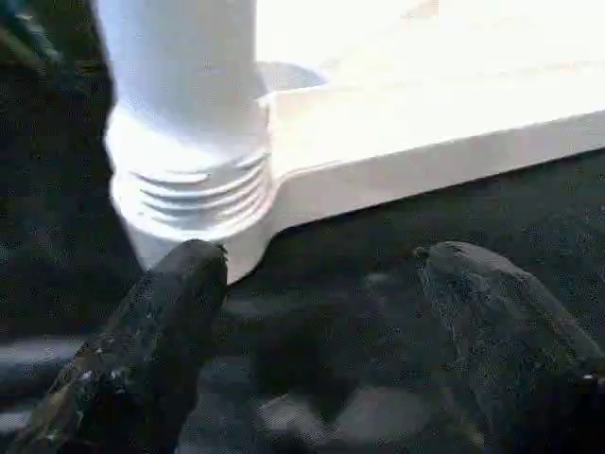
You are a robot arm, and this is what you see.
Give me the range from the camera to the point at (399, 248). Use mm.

It's about 183 mm away.

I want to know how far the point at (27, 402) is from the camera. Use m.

Depth: 0.122 m.

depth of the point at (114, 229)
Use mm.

Roughly 170 mm from the viewpoint.

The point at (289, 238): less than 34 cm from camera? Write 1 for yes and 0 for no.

1

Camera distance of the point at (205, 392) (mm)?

About 133 mm.

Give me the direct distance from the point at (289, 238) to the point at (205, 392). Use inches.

3.1 in

